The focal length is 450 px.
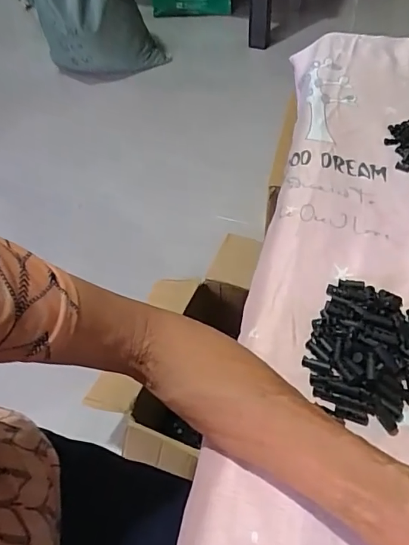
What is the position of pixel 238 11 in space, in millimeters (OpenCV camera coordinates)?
(161, -1230, 1993)

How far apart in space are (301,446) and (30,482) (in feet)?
0.83

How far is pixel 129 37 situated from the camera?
143.2cm

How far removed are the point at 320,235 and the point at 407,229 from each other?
0.09 metres

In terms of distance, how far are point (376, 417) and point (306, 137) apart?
0.35 metres

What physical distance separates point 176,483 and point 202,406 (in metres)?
0.19

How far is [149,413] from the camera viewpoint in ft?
2.91

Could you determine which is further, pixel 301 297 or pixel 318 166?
pixel 318 166

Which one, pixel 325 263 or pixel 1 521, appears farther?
pixel 325 263

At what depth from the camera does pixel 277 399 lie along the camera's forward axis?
324 millimetres

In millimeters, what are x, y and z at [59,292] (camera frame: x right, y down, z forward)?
(-101, 13, 319)

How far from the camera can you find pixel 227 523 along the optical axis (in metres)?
0.33

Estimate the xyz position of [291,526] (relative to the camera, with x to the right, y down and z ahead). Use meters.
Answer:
(0.060, 0.172, 0.323)

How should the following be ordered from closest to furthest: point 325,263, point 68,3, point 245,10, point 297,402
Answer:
point 297,402 → point 325,263 → point 68,3 → point 245,10

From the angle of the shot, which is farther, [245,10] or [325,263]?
[245,10]

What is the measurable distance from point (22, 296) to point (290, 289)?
243mm

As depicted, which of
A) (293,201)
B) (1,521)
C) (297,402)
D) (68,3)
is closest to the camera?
(297,402)

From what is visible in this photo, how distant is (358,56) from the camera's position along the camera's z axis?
28.02 inches

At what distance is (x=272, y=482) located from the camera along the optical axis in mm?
338

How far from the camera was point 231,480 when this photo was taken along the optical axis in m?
0.34

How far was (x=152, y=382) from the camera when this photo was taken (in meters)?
0.37

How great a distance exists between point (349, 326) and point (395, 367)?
4.8 cm

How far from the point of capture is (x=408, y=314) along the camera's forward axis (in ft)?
1.33
